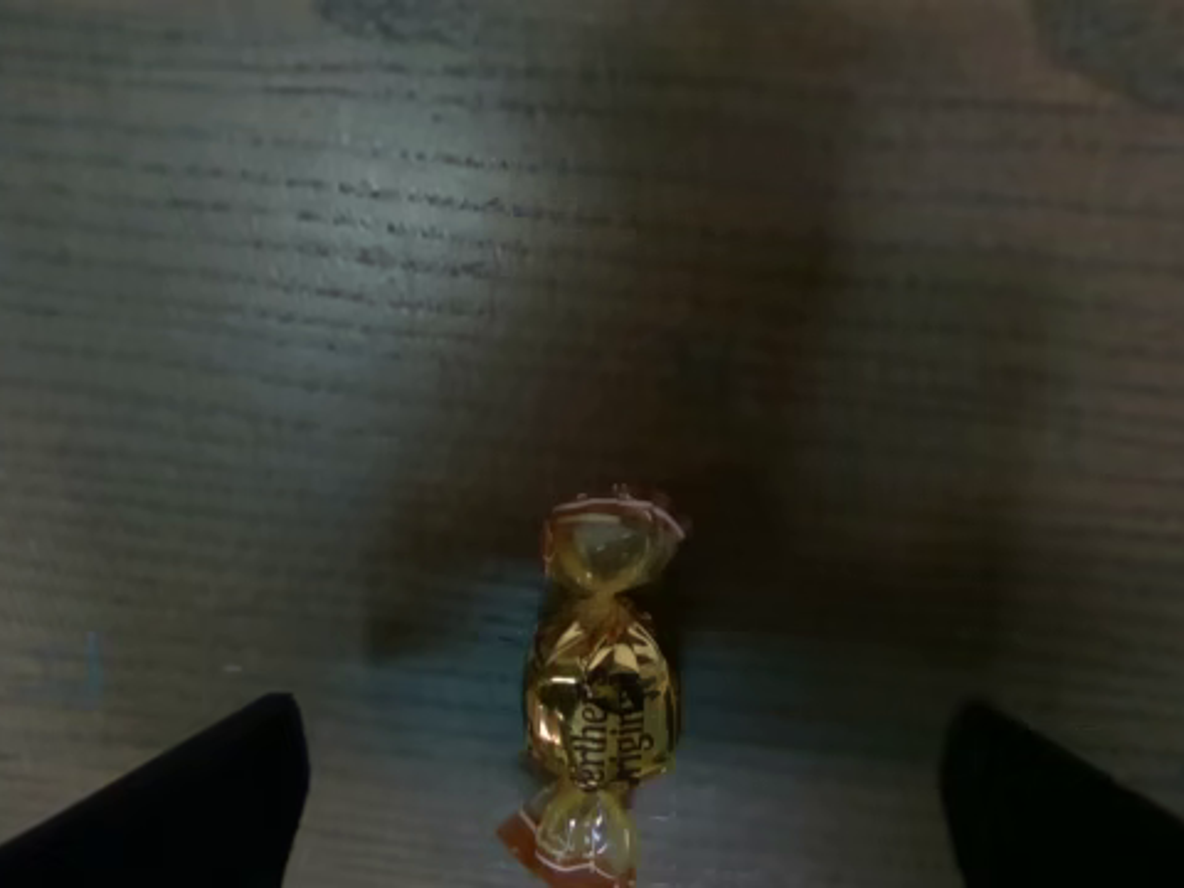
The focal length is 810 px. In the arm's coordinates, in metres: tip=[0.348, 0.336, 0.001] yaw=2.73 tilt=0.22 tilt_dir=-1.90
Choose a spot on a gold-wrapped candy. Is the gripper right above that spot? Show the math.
Gold-wrapped candy: at (600, 689)
Going straight down, the gripper lands at: (634, 691)
Offset right in the image ≈ -0.004 m
Offset up in the image ≈ 0.000 m
Image right, in the arm's axes = (cos(yaw), sin(yaw)) = (cos(2.73), sin(2.73)) = (-0.916, 0.400)
Image up, in the arm's axes = (-sin(yaw), cos(yaw)) = (-0.400, -0.916)
Move = offset right · image right + offset up · image up = -0.004 · (-0.916, 0.400) + 0.000 · (-0.400, -0.916) = (0.004, -0.002) m
Goal = tip + move = (0.348, 0.336) + (0.004, -0.002) = (0.352, 0.334) m
Length of the move = √(0.004² + (-0.002)²) = 0.004 m
Lined up (within 0.02 m)? 0.004 < 0.02, so yes
